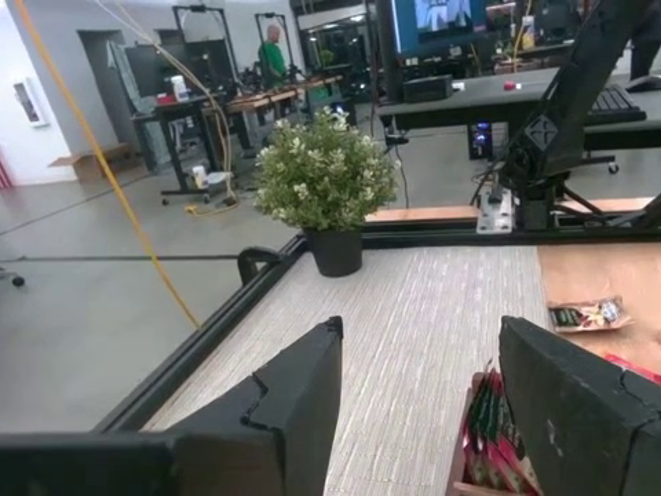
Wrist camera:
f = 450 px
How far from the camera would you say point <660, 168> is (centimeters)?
260.3 centimeters
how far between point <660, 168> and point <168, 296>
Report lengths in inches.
122.6 inches
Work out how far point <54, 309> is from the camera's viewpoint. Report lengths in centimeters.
284.8 centimeters
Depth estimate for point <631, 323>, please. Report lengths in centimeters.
41.3 centimeters
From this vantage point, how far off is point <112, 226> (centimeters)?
430.0 centimeters
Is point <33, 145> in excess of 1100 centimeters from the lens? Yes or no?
No
